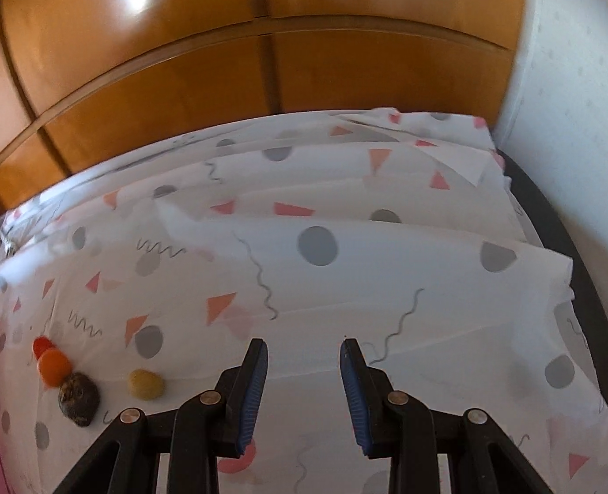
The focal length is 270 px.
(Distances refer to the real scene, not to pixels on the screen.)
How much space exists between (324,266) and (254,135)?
0.767 ft

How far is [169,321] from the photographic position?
204 mm

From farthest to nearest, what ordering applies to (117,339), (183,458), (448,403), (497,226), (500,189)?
(500,189) → (497,226) → (117,339) → (448,403) → (183,458)

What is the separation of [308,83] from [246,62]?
88mm

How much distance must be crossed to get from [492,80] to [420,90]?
0.470ft

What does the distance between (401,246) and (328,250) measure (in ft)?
0.18

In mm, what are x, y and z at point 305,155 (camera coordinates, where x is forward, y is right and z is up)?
(268, 1, 94)

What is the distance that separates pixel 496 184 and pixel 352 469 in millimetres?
335

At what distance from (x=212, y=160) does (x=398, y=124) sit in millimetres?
224

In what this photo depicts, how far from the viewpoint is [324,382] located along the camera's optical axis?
16.8 cm

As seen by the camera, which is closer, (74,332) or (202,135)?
(74,332)

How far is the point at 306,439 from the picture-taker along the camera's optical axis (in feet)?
0.47

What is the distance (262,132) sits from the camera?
0.35 meters

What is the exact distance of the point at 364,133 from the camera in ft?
1.03

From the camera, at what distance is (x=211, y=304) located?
0.21 meters

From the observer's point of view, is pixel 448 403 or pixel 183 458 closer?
pixel 183 458

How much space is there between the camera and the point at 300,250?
0.688 feet

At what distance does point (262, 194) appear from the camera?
0.881 feet

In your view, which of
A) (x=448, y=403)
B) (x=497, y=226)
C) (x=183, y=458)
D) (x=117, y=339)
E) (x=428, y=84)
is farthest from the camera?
(x=428, y=84)

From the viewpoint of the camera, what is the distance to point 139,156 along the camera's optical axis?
339mm

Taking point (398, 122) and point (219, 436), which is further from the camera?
point (398, 122)

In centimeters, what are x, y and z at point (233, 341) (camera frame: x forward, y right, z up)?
(19.0, -5.3, -7.0)

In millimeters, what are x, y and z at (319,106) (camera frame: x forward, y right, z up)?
(350, 22, 201)
